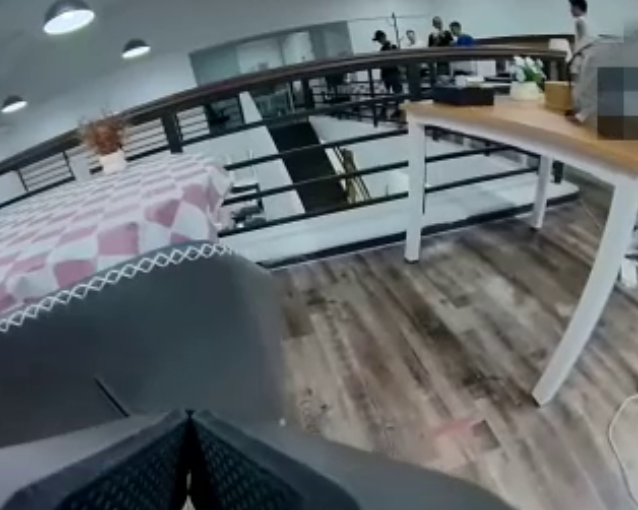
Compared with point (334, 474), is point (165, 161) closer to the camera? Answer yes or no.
No.

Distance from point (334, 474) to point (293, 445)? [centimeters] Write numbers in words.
Two centimetres.

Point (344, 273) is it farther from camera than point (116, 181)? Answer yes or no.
Yes.

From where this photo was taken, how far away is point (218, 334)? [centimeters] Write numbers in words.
Twenty-five centimetres.

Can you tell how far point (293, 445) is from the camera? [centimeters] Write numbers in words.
Nine centimetres.

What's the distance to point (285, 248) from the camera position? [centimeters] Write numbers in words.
One hundred seventy-one centimetres.

